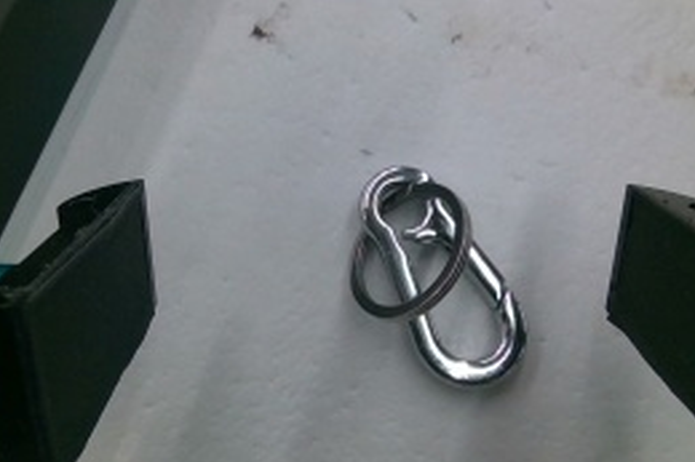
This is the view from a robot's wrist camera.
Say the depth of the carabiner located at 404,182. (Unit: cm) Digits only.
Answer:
12.9
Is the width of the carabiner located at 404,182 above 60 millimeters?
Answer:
no
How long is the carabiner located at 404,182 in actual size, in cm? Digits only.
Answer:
4.7
